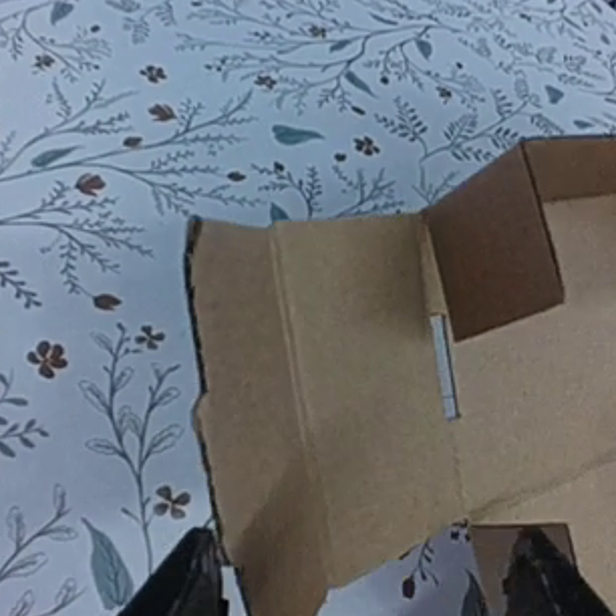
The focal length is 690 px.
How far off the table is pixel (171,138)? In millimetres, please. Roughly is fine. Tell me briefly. Measured up from the table, pixel (171,138) is at 0 millimetres.
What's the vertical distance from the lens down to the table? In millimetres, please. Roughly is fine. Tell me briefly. The camera is 253 millimetres above the table.
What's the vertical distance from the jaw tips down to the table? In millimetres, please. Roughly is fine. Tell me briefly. To bring its tips level with the table, the hand must descend 156 millimetres.
